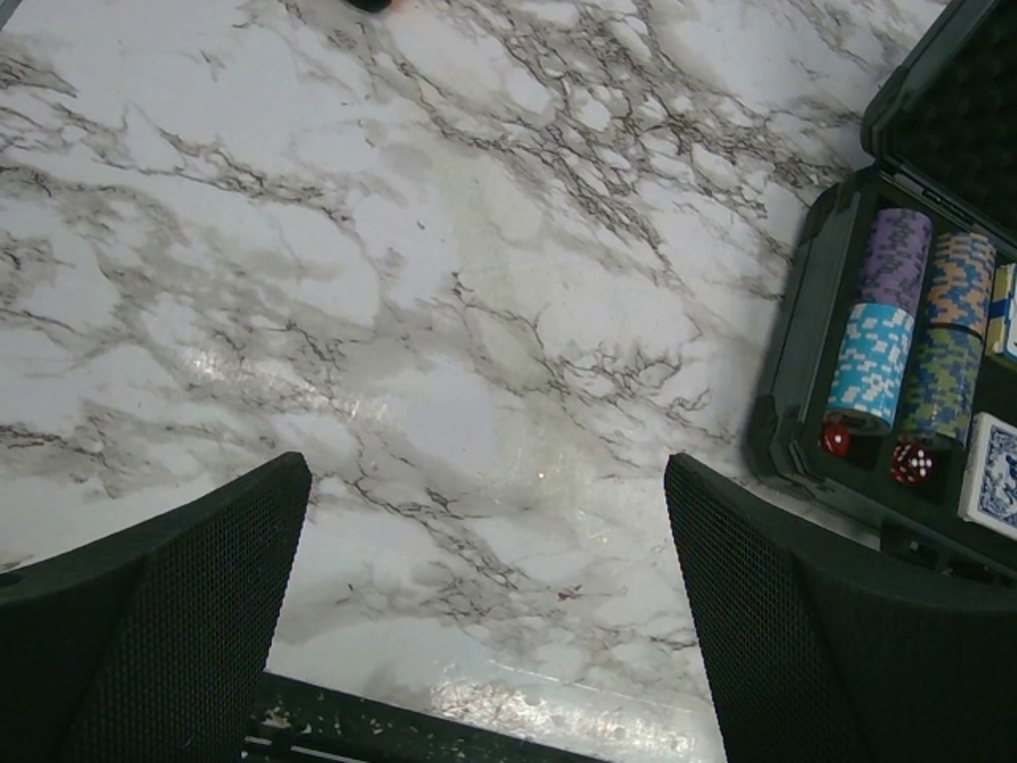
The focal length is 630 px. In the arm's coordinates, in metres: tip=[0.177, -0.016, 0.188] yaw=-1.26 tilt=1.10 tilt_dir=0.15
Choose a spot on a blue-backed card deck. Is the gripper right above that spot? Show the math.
Blue-backed card deck: at (990, 476)
Where the gripper would land: (393, 493)
Error right in the picture ≈ 0.339 m
Error up in the picture ≈ 0.012 m
Picture right, in the arm's axes = (cos(yaw), sin(yaw)) = (cos(-1.26), sin(-1.26)) = (0.306, -0.952)
Picture up, in the arm's axes = (-sin(yaw), cos(yaw)) = (0.952, 0.306)
Move = error right × picture right + error up × picture up = 0.339 × (0.306, -0.952) + 0.012 × (0.952, 0.306) = (0.115, -0.319) m
New position = tip + move = (0.177, -0.016) + (0.115, -0.319) = (0.292, -0.335) m
Distance to move = √(0.115² + (-0.319)²) = 0.339 m
Lined up (within 0.02 m)? 0.339 ≥ 0.02, so no
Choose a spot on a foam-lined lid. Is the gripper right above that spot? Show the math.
Foam-lined lid: at (941, 120)
Where the gripper would land: (393, 493)
Error right in the picture ≈ 0.325 m
Error up in the picture ≈ 0.235 m
Picture right, in the arm's axes = (cos(yaw), sin(yaw)) = (cos(-1.26), sin(-1.26)) = (0.306, -0.952)
Picture up, in the arm's axes = (-sin(yaw), cos(yaw)) = (0.952, 0.306)
Move = error right × picture right + error up × picture up = 0.325 × (0.306, -0.952) + 0.235 × (0.952, 0.306) = (0.323, -0.237) m
New position = tip + move = (0.177, -0.016) + (0.323, -0.237) = (0.500, -0.253) m
Distance to move = √(0.323² + (-0.237)²) = 0.401 m
Lined up (within 0.02 m)? 0.401 ≥ 0.02, so no
